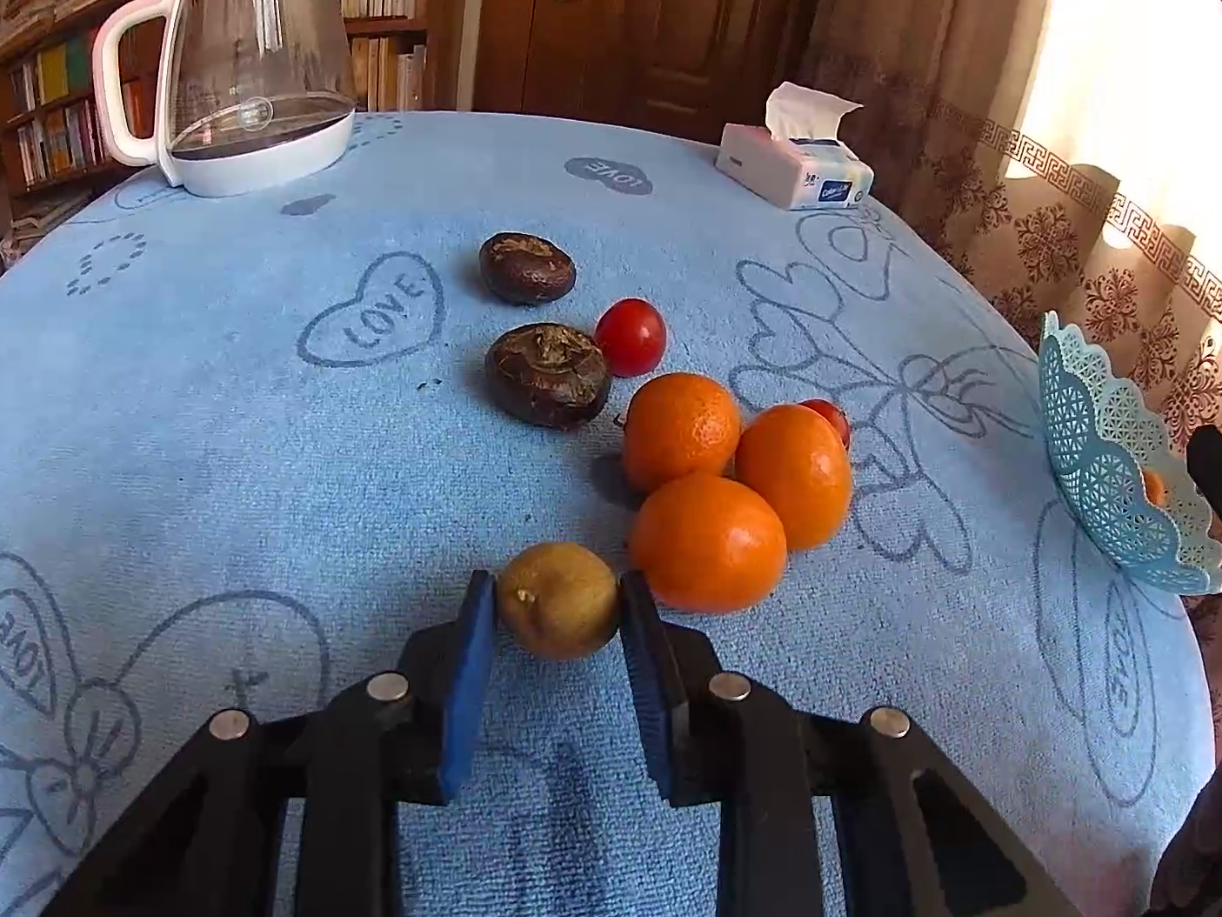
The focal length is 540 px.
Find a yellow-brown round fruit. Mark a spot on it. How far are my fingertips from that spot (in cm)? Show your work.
Where the fingertips would meet: pixel (557, 587), depth ≈ 13.1 cm
Yellow-brown round fruit: pixel (556, 594), depth ≈ 11.0 cm
Ahead = object depth - fingertip depth = 11.0 - 13.1 = -2.1 cm
Right of the fingertips ≈ 0.0 cm
Down from the fingertips ≈ -0.4 cm
Total distance = sqrt(ahead^2 + right^2 + down^2) = sqrt((-2.1)^2 + 0.0^2 + (-0.4)^2) = 2.1 cm
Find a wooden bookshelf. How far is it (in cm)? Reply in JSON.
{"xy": [435, 29], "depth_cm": 86.1}
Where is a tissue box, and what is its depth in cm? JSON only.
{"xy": [792, 174], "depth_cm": 35.5}
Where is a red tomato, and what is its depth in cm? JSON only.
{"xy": [629, 335], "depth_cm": 18.8}
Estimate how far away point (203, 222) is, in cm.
24.8
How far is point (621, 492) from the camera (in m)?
0.166
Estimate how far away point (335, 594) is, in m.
0.129
